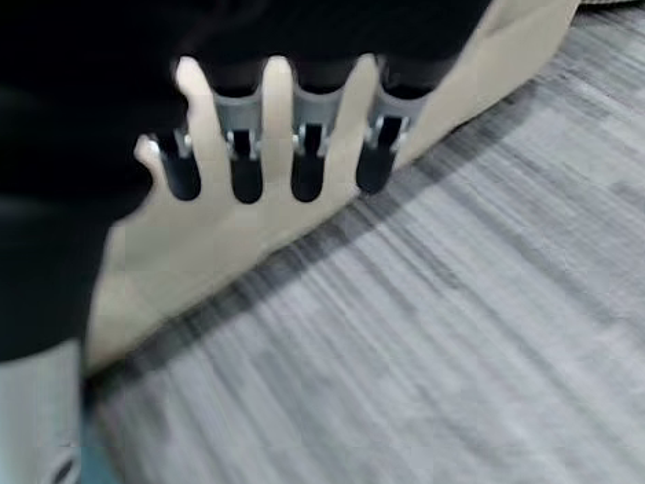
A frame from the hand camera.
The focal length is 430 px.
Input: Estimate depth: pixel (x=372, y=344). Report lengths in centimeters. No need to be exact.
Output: ~58 centimeters
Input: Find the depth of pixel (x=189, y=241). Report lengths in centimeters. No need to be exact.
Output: ~50 centimeters
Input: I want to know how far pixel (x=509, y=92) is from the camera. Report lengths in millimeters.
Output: ~735 millimeters
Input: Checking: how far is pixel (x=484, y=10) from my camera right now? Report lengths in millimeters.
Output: ~82 millimeters
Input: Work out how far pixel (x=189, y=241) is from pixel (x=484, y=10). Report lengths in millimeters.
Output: ~454 millimeters
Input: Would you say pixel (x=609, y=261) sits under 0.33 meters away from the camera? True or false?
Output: False
